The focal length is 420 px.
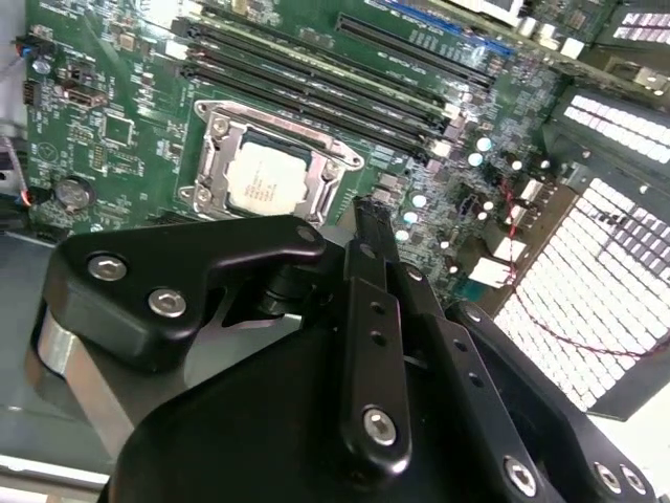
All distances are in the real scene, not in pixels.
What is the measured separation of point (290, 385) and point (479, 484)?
0.114 ft

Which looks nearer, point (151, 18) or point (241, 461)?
point (241, 461)

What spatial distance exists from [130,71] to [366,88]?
0.429 feet

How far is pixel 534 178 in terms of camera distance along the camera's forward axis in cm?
24.5

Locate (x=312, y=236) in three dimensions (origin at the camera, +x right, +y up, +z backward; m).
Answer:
(-0.006, 0.003, -0.117)

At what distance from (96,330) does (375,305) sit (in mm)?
57

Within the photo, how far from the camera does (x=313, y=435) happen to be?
0.067 m

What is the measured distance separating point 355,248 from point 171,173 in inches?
6.96

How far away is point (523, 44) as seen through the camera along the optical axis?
160mm

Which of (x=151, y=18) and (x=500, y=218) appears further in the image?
(x=500, y=218)

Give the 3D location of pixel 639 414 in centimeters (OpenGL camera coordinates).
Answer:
(10.9, -5.9, -14.7)

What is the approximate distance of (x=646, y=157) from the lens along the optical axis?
167 millimetres

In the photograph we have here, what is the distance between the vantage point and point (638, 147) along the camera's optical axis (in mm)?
172

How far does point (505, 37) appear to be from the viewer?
0.162 metres

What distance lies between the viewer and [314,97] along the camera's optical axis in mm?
231

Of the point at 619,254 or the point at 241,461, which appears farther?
the point at 619,254

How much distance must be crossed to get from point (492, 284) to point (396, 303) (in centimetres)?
18.3

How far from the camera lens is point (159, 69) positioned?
0.225 metres

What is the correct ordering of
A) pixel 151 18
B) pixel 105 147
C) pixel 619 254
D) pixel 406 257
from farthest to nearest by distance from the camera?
pixel 406 257 → pixel 105 147 → pixel 151 18 → pixel 619 254

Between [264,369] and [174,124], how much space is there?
8.12 inches

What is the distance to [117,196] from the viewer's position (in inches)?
10.40

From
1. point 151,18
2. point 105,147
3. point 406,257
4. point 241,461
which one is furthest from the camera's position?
point 406,257

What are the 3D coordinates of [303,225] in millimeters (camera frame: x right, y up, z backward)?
(-9, 6, -120)
